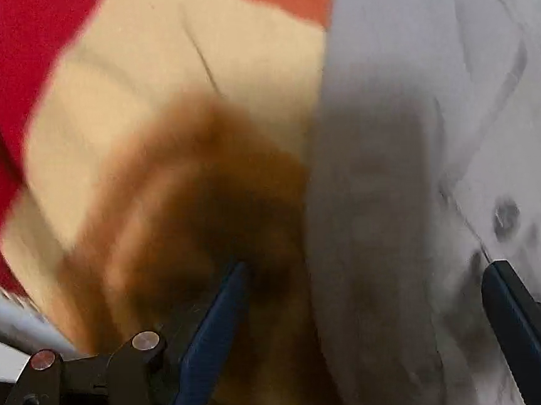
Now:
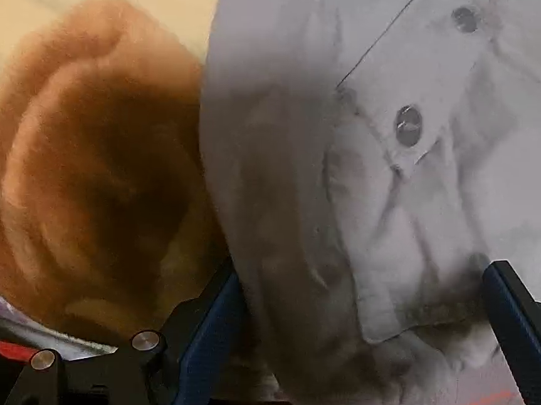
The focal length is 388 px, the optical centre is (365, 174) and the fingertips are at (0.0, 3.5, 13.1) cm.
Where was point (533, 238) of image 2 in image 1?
out of view
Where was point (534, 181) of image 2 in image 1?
out of view
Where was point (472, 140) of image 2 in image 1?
out of view
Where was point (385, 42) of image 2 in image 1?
[485, 127]
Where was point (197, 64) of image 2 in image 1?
[300, 164]
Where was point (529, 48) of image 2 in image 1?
out of view
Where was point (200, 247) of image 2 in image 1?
[298, 328]
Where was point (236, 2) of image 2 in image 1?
[337, 94]
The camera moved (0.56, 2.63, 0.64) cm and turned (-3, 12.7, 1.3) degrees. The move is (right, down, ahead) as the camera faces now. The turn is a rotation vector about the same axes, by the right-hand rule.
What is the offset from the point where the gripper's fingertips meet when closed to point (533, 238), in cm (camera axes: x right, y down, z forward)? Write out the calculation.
Same point in image 1: out of view, so can't triangulate
Depth ≈ 14.1 cm
Right of the camera ≈ 6.6 cm
Down from the camera ≈ 2.5 cm
From the fingertips = (right, down, depth) - fingertips = (6.6, 2.5, 14.1) - (0.0, 3.5, 13.1) = (6.6, -1.0, 1.0) cm
Between the fingers? no
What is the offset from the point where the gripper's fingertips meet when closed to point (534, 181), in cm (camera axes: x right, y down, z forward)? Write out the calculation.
Same point in image 1: out of view, so can't triangulate
Depth ≈ 15.0 cm
Right of the camera ≈ 7.0 cm
Down from the camera ≈ 0.3 cm
From the fingertips = (right, down, depth) - fingertips = (7.0, 0.3, 15.0) - (0.0, 3.5, 13.1) = (7.0, -3.2, 1.9) cm
Between the fingers? no
